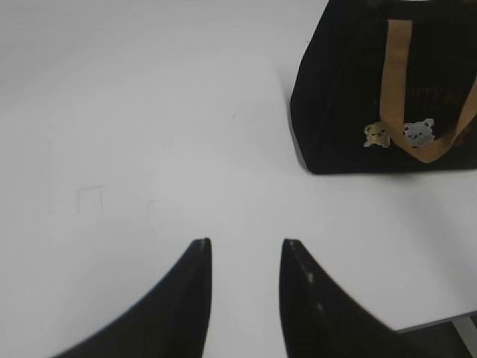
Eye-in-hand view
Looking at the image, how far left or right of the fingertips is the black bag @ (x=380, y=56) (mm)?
right: 109 millimetres

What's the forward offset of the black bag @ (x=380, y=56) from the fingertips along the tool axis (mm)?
208 millimetres

